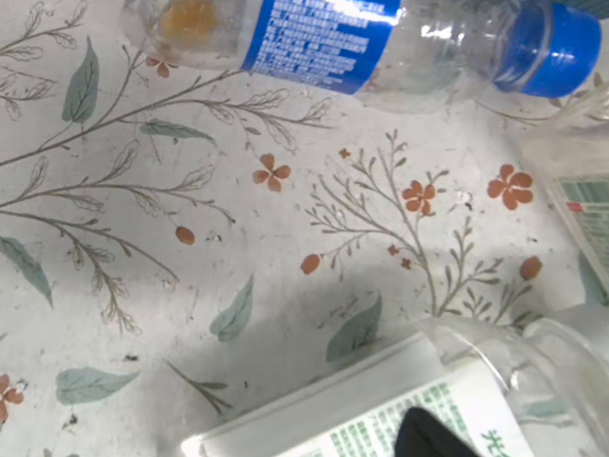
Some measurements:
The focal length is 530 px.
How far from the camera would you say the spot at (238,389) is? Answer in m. Approx. 0.213 m
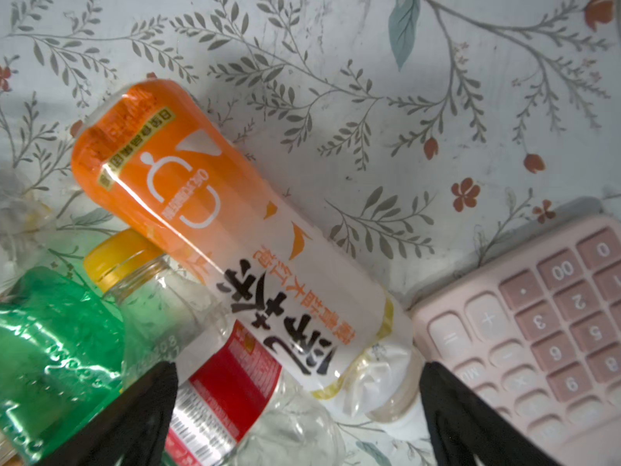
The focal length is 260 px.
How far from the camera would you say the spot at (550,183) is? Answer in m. Approx. 0.150 m
